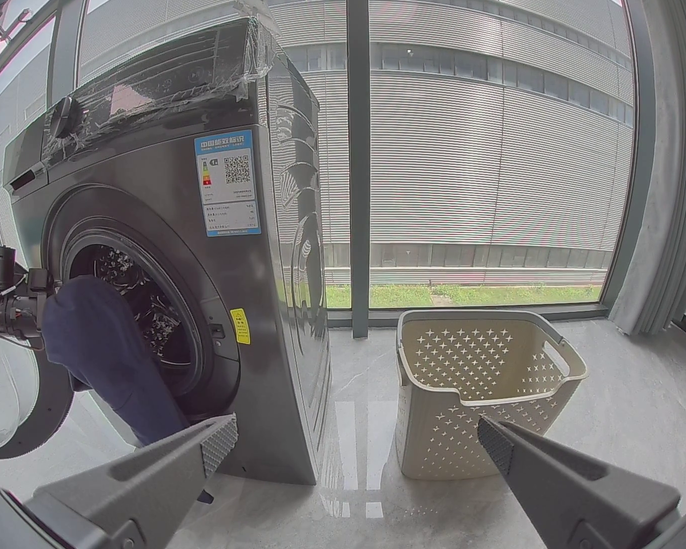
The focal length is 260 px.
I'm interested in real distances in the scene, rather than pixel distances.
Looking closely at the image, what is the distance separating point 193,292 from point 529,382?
30.24 inches

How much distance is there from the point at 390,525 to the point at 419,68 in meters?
1.32

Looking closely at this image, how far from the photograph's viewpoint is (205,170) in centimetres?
25.2

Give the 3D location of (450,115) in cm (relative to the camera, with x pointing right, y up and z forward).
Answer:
(38.2, 58.2, 82.1)

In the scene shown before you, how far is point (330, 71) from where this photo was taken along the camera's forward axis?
0.76 metres

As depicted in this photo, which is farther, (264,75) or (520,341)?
(520,341)

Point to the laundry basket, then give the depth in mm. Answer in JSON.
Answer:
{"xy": [490, 344], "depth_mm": 610}

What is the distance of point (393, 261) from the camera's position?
3.562ft

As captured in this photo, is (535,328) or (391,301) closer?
(535,328)

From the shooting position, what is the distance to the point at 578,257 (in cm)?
104.0

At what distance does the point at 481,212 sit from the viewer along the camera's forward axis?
3.199ft

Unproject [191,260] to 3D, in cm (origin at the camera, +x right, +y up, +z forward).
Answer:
(-18.7, 1.9, 29.8)

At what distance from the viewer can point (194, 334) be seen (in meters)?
0.35

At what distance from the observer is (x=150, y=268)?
310 mm

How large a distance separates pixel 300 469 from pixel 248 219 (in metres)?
0.51

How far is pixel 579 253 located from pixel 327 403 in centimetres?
136.5

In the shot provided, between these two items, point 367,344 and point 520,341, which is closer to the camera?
point 520,341

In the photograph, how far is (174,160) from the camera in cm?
24.7
